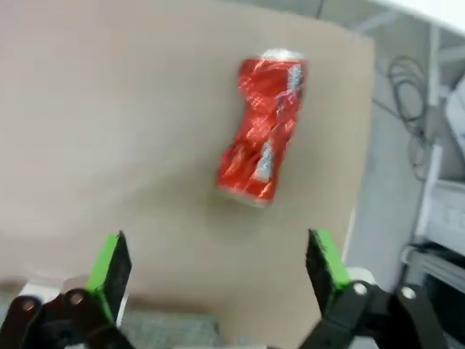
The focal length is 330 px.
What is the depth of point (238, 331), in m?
0.316
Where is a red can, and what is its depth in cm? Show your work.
Pixel: (263, 131)
Edge pixels: (247, 198), (277, 53)
Span in pixels = sqrt((277 - 247)**2 + (198 - 53)**2) = 148 px
True span ~ 11.9 cm
Distance = focal length * true span / span in pixels = 330 * 11.9 / 148 = 26.5 cm
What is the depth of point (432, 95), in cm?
123.7
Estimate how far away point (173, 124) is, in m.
0.296
